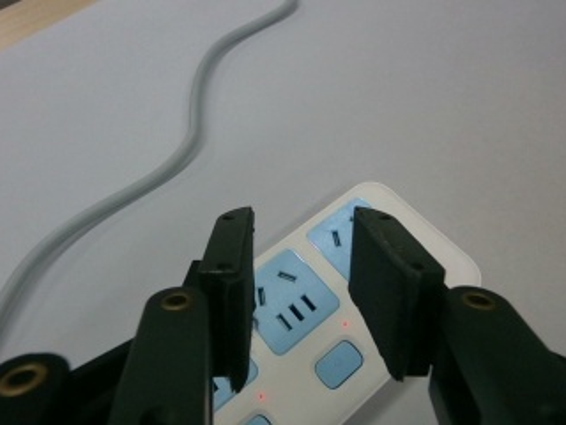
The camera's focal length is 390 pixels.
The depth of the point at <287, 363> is 5.8 inches.
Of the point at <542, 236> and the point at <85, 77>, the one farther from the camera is the point at <85, 77>.
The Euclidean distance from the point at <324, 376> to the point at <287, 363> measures 0.6 inches.
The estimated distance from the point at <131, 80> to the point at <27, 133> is 3.1 inches.
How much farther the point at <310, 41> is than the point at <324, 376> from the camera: 6.1 inches.
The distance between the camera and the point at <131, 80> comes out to 10.8 inches.
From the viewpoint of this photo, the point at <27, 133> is 9.8 inches away.
